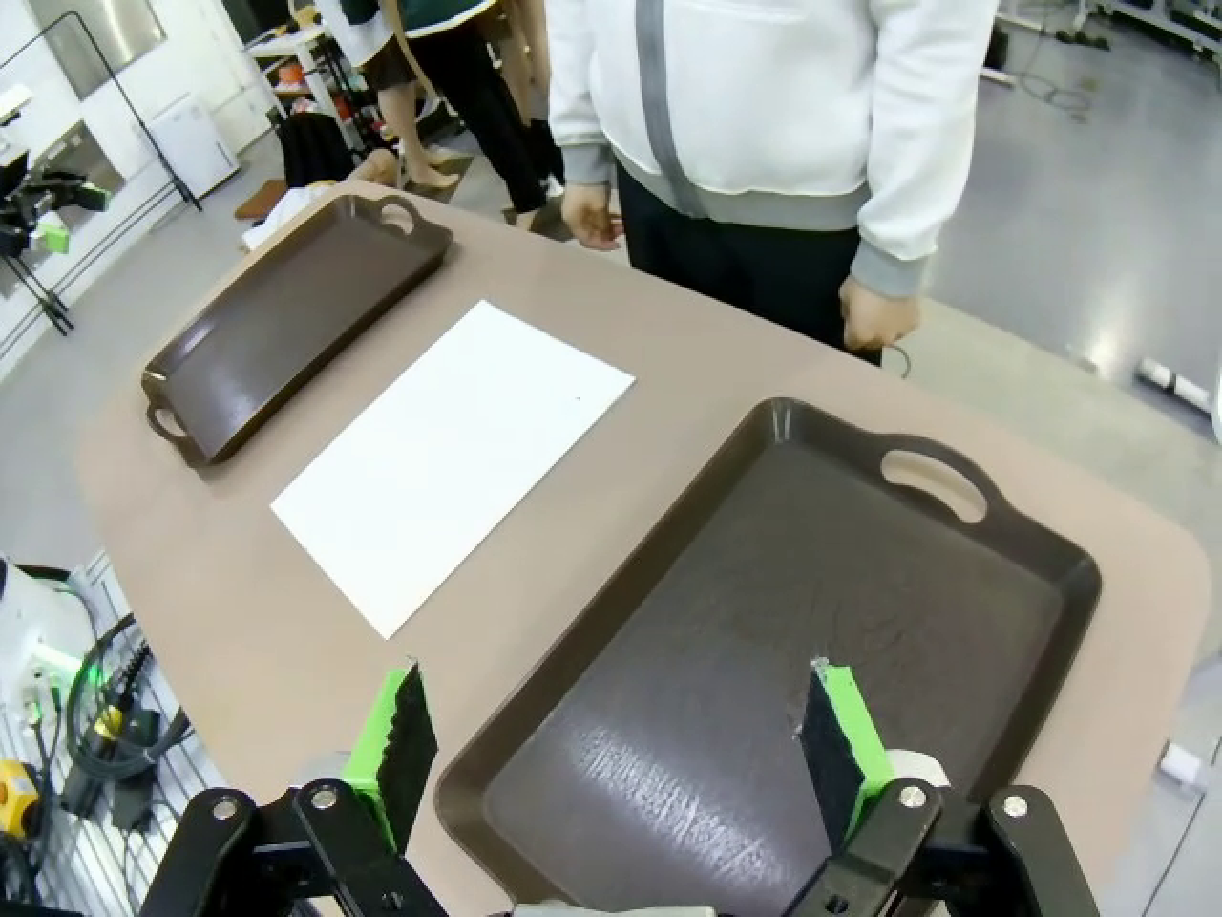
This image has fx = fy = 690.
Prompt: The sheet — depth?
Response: 58.2 cm.

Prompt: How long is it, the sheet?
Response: 29.5 cm.

